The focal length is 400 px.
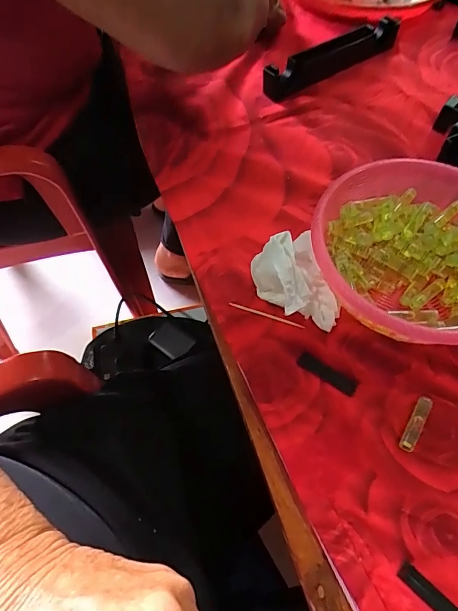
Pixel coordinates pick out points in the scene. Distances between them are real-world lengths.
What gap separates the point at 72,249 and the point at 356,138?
42.9 centimetres

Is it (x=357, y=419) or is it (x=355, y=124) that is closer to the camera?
(x=357, y=419)

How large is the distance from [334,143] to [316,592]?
398 mm

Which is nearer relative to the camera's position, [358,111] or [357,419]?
[357,419]

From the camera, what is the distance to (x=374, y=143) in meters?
0.432

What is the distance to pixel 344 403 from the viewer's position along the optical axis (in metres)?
0.292

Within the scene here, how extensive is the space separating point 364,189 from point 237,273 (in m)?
0.137

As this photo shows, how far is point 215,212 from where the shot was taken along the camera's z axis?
1.228 feet

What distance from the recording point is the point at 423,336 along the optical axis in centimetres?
27.0

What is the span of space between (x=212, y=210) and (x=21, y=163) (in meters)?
0.225

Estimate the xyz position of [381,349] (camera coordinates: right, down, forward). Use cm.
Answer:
(11.9, 3.4, 31.0)

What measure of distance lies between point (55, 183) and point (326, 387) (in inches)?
14.99

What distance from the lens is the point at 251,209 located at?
1.240ft

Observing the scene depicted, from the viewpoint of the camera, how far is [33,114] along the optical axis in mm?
452

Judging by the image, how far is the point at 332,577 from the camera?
243mm

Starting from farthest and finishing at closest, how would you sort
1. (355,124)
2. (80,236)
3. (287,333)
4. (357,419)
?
(80,236) → (355,124) → (287,333) → (357,419)

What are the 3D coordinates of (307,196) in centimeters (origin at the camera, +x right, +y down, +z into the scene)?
(7.8, -10.8, 39.8)

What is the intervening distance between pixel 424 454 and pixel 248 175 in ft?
0.937

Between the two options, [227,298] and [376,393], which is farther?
[227,298]

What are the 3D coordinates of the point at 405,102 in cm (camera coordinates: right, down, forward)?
(20.2, -23.2, 45.6)

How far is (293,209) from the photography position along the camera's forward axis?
0.388 meters

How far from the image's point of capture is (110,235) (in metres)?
0.647

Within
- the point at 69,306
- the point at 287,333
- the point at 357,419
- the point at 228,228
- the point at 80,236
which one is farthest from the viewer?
the point at 69,306
